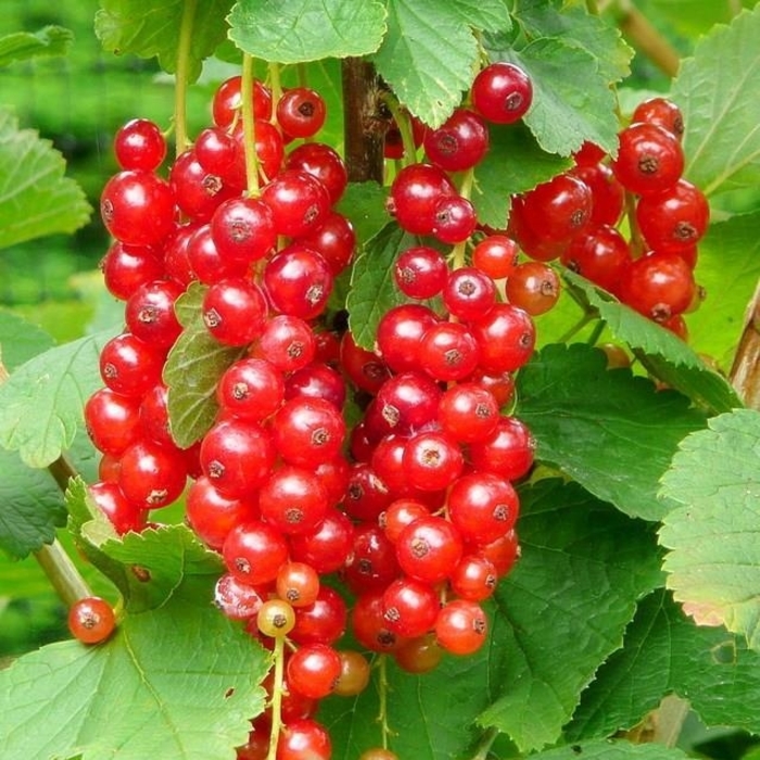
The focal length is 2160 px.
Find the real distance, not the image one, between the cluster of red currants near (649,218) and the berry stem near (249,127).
3.2 in
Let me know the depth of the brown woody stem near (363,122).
12.8 in
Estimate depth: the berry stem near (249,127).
11.6 in
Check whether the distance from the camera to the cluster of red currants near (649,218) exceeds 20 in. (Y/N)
N
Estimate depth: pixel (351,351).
12.3 in
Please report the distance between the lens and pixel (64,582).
15.1 in
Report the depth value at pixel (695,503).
12.0 in
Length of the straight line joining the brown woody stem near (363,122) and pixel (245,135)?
1.4 in
